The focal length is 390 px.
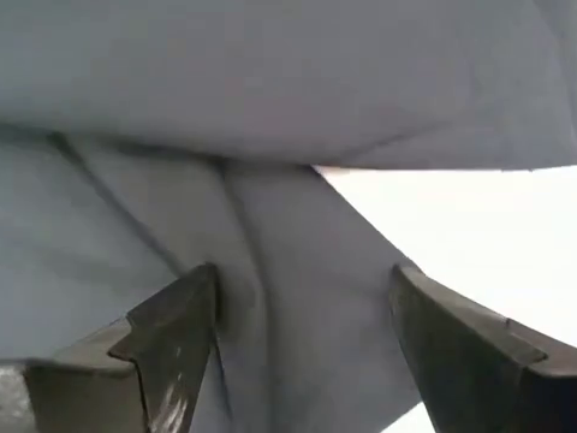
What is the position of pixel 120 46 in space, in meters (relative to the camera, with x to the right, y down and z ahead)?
(-0.047, -0.047, 0.105)

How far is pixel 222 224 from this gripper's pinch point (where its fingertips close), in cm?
2.8

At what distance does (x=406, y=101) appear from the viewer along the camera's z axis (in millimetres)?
115

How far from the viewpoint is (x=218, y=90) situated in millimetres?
109

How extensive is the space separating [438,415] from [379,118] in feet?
0.252

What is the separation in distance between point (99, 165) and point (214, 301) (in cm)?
5.2

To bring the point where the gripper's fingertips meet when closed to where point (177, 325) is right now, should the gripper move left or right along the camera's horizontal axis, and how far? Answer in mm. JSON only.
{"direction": "left", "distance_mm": 24}

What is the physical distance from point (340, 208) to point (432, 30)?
59 mm

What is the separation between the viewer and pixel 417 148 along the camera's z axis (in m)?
0.119

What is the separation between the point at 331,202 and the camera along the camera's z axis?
11.8cm

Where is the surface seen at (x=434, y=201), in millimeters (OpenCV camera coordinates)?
(45, -5, 122)

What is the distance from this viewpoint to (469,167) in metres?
0.122

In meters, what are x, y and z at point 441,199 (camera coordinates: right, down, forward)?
(0.047, -0.005, 0.122)

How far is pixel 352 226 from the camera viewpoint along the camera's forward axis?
118 millimetres

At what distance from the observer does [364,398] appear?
11.8 cm

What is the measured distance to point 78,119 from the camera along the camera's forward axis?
0.103 metres

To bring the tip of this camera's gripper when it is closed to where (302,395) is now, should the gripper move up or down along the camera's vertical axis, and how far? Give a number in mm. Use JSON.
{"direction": "down", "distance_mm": 35}

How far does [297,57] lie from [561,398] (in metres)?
0.097

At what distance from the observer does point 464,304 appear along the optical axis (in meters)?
0.083

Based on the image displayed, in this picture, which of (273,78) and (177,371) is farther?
(273,78)

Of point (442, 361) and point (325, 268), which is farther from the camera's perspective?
point (325, 268)

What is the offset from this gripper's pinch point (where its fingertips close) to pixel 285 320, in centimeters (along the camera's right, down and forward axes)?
(-0.5, 1.2, 0.6)

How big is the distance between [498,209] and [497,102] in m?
0.032

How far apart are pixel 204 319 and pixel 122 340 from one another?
0.028m
